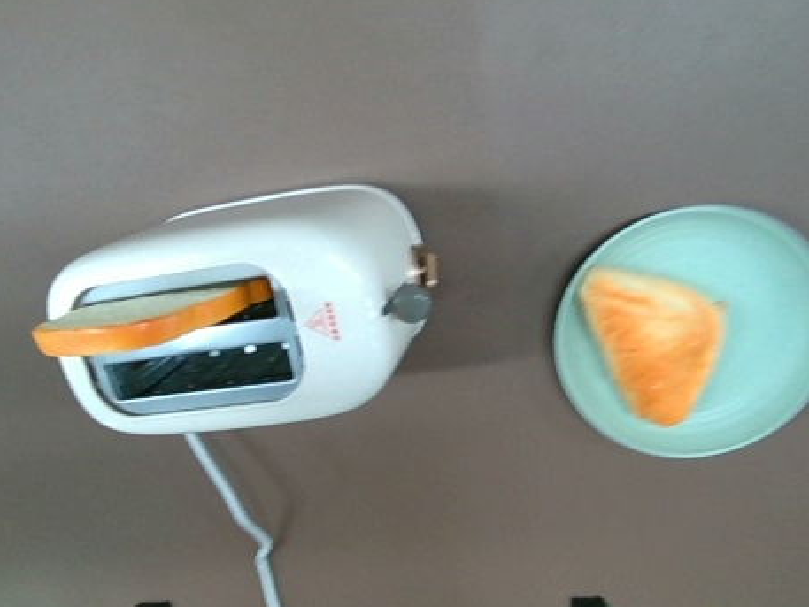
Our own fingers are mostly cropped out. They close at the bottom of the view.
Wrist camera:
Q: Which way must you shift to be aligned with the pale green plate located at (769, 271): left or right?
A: Right.
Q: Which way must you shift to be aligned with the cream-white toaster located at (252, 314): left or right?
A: Left.
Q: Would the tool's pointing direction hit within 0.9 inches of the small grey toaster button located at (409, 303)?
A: No.
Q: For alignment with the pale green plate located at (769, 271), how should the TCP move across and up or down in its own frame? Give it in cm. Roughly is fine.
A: 26 centimetres right, 7 centimetres up.
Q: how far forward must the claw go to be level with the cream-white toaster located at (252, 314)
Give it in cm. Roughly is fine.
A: 29 centimetres.
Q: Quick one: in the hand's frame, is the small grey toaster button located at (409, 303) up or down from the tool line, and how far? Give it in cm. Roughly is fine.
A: 5 centimetres up.
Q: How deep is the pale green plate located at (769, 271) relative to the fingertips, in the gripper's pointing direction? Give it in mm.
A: 356 millimetres.
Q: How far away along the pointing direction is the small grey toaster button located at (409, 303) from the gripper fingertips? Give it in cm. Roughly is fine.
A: 27 centimetres.
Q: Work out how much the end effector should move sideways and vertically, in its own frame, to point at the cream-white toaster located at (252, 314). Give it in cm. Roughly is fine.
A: 10 centimetres left, 5 centimetres up.
